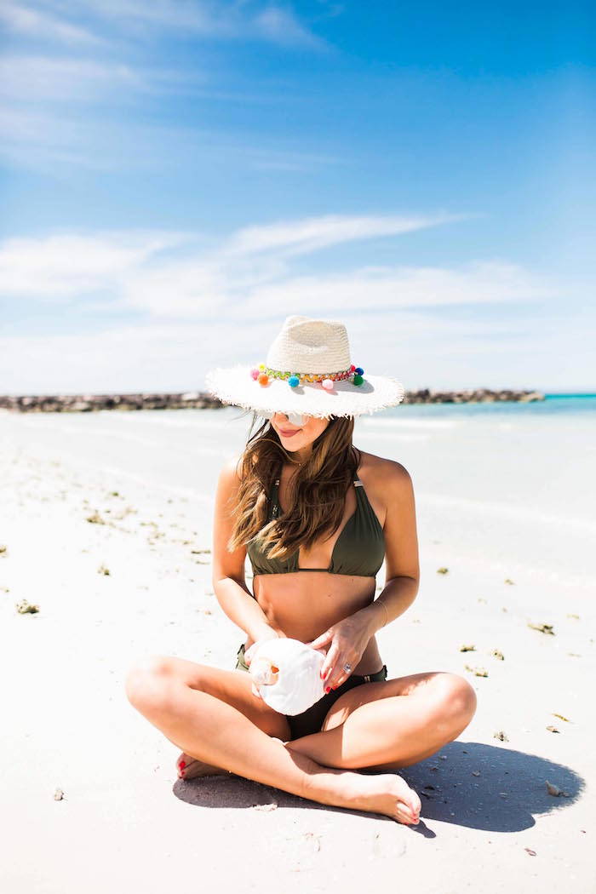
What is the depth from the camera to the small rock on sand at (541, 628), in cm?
527.3
